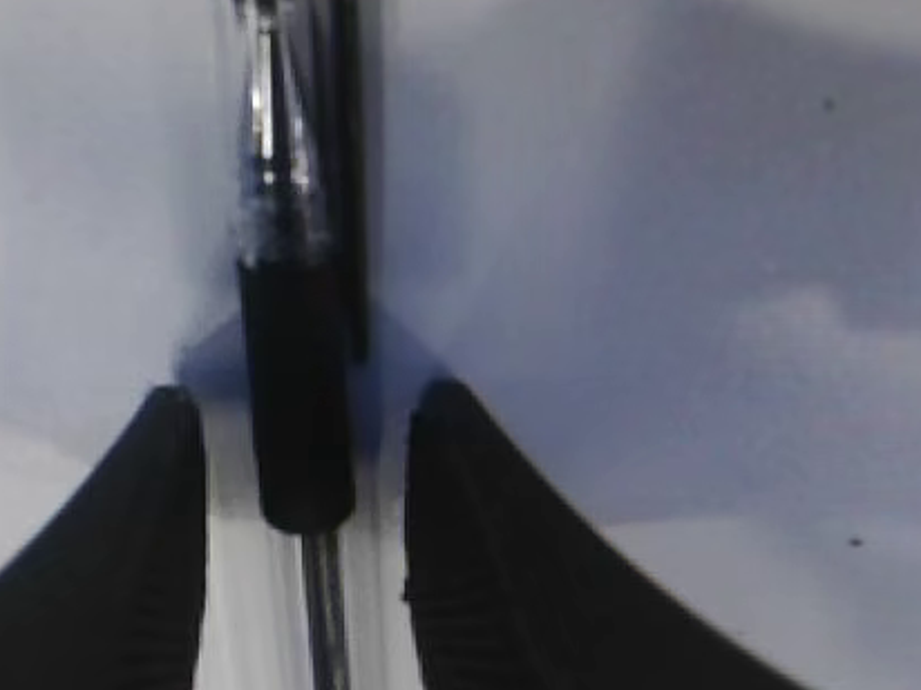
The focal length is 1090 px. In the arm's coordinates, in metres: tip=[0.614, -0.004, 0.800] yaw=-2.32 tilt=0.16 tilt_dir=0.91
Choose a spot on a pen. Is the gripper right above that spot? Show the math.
Pen: at (291, 342)
Going straight down, the gripper lands at: (302, 418)
Error right in the image ≈ 0.000 m
Error up in the image ≈ 0.015 m
Image right, in the arm's axes = (cos(yaw), sin(yaw)) = (cos(-2.32), sin(-2.32)) = (-0.681, -0.732)
Image up, in the arm's axes = (-sin(yaw), cos(yaw)) = (0.732, -0.681)
Move = error right * image right + error up * image up = 0.000 * (-0.681, -0.732) + 0.015 * (0.732, -0.681) = (0.011, -0.010) m
New position = tip + move = (0.614, -0.004) + (0.011, -0.010) = (0.625, -0.014) m
Length of the move = sqrt(0.011^2 + (-0.010)^2) = 0.015 m
Lined up (within 0.02 m)? 0.015 < 0.02, so yes
